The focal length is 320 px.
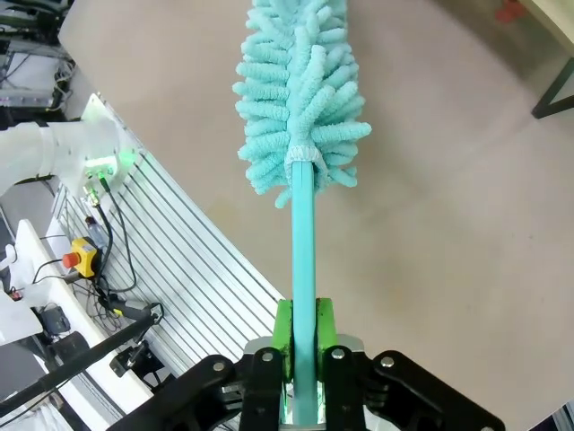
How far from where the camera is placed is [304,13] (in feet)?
0.514

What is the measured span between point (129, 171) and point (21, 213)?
8.542 feet

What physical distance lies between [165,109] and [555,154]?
1.737 ft

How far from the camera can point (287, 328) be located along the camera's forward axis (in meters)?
0.122

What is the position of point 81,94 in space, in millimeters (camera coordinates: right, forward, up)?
(-1294, 1649, 809)

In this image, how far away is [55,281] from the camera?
702 millimetres

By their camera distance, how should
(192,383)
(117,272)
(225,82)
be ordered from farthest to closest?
(117,272)
(225,82)
(192,383)

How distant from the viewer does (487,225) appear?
32.6 cm

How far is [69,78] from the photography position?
1.660 metres

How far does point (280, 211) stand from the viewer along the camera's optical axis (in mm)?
411

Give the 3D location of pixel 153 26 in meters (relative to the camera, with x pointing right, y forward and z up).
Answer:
(-0.211, 0.421, 0.314)

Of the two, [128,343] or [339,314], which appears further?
[128,343]

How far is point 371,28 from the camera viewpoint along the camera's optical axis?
32.5cm

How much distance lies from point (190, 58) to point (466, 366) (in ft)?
1.904

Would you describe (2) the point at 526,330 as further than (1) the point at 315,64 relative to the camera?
Yes

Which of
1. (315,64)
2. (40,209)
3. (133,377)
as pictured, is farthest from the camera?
(40,209)

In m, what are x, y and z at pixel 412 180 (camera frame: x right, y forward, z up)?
(0.144, 0.348, 0.049)

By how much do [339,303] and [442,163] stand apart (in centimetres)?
21.7

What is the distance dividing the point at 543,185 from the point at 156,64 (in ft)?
1.832

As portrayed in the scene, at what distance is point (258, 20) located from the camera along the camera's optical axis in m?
0.164

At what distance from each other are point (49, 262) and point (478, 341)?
3.157ft

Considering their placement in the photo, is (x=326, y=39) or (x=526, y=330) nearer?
(x=326, y=39)

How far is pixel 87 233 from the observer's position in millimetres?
759
